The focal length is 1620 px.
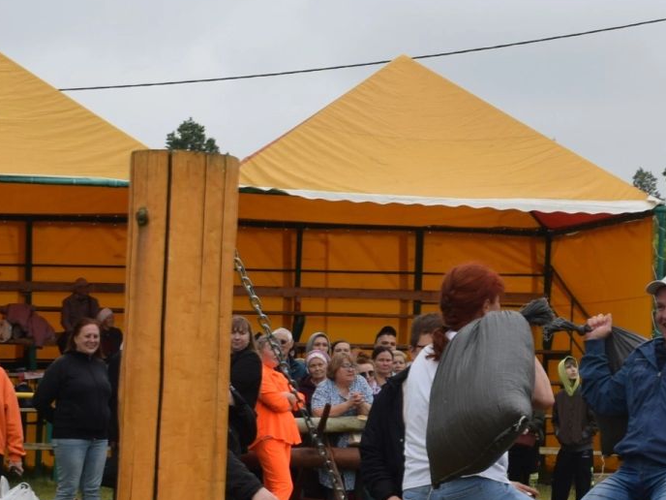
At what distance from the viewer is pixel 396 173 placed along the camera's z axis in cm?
1786

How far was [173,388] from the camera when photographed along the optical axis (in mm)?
4927

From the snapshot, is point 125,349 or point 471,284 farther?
point 471,284

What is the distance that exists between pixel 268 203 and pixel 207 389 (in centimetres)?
1551

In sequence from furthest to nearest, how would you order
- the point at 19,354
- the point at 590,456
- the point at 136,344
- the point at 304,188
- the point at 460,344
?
the point at 19,354 > the point at 304,188 > the point at 590,456 > the point at 460,344 > the point at 136,344

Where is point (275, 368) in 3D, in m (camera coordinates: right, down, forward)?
(-0.44, 0.92, 12.63)

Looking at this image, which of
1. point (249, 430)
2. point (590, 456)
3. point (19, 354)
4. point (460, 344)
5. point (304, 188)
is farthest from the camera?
point (19, 354)

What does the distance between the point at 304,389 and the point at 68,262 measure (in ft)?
22.5

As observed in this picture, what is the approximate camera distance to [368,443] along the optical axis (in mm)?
7081

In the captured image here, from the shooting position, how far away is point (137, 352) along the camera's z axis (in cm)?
493

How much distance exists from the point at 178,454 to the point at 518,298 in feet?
53.2

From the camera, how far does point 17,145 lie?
1795 centimetres

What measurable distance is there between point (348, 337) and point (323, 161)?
425 centimetres

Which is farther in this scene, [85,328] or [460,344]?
[85,328]

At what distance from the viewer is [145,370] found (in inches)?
194

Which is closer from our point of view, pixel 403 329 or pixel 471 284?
pixel 471 284

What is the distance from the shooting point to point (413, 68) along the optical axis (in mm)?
20071

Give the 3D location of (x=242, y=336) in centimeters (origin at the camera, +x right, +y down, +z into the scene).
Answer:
(-64, 62, 1174)

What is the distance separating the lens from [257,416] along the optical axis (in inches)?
475

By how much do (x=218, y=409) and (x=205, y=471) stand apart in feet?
0.65

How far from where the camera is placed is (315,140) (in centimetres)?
1817

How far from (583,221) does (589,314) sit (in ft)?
4.45

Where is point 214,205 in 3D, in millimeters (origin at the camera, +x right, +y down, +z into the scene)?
(-356, -133, 5019)
